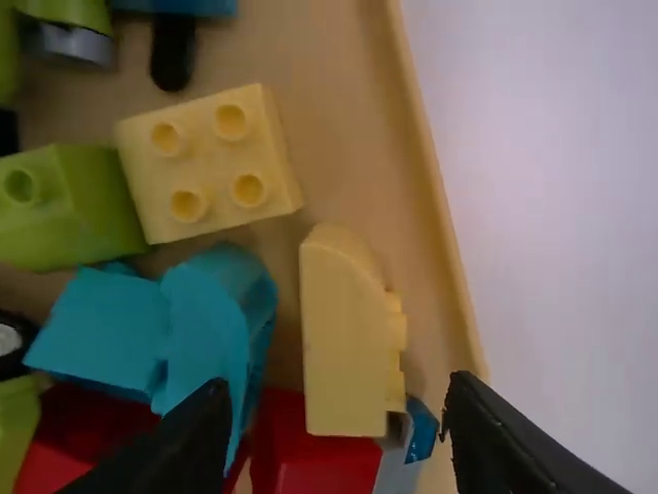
The gap between the jaw tips and the green block seen at <67, 208> is about seventy-eight millimetres.
The gap between the jaw tips and the tray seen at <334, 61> is about eighty-seven millimetres.
